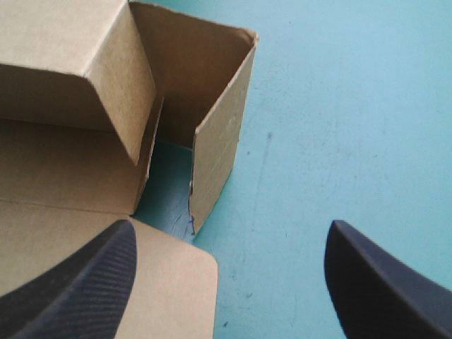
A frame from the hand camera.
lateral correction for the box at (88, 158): left
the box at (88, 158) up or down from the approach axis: down
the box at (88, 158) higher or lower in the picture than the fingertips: higher
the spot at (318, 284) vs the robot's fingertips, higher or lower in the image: lower
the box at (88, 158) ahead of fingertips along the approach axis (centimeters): 26.2
